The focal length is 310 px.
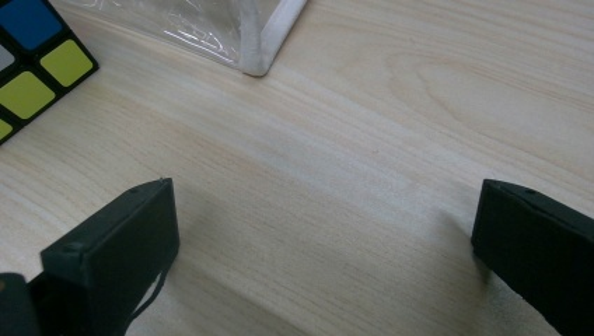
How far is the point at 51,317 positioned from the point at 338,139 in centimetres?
9.1

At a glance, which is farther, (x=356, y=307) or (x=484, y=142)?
(x=484, y=142)

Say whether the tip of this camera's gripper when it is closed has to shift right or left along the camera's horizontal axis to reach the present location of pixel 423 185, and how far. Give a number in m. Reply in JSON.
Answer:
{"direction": "right", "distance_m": 0.035}

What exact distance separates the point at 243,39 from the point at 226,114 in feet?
0.118

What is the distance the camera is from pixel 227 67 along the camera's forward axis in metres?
0.129

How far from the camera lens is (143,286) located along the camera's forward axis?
6.8 cm

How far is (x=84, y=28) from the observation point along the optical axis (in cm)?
14.0

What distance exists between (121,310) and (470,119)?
12.5 cm

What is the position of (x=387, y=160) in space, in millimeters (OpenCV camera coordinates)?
(32, -3, 109)

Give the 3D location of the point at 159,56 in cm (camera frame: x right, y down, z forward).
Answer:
(-6.0, -4.8, 13.2)

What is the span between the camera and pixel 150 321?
8.7 cm

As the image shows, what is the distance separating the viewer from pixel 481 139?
0.368 feet

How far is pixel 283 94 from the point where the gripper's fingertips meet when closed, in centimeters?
4.0

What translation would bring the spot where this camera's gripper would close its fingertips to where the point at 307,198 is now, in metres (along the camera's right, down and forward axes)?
(-0.005, 0.004, -0.009)

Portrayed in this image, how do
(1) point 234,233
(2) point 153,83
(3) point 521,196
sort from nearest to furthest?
(3) point 521,196
(1) point 234,233
(2) point 153,83

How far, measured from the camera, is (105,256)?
5.6 centimetres

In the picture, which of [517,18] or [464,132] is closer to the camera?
[464,132]

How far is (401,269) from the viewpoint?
0.093 metres

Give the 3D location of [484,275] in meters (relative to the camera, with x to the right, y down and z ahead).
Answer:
(0.057, 0.033, 0.092)

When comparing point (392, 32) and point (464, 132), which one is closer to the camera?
point (464, 132)

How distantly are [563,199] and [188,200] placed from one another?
12.7 centimetres

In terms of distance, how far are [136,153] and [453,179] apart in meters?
0.114

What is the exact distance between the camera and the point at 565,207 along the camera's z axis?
0.212 feet

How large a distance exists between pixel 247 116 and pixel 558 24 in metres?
0.148

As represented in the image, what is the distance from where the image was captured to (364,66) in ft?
0.421

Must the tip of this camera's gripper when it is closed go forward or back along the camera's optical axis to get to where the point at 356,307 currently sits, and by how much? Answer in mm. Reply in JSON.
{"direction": "back", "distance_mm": 24}

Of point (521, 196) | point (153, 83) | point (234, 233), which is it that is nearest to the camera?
point (521, 196)
